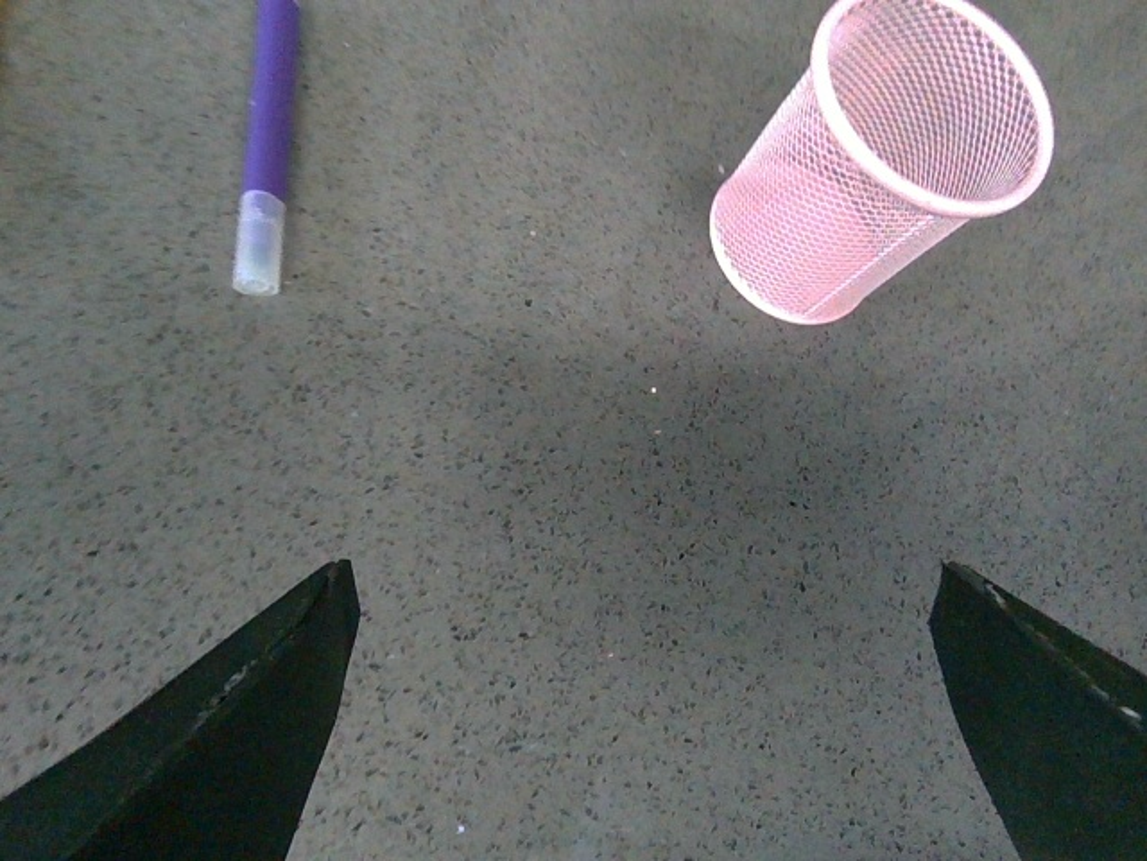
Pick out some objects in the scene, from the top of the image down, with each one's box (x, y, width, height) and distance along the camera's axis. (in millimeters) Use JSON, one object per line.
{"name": "pink mesh pen holder", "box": [710, 0, 344, 325], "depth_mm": 280}
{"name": "purple marker", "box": [233, 0, 66, 296], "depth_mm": 251}

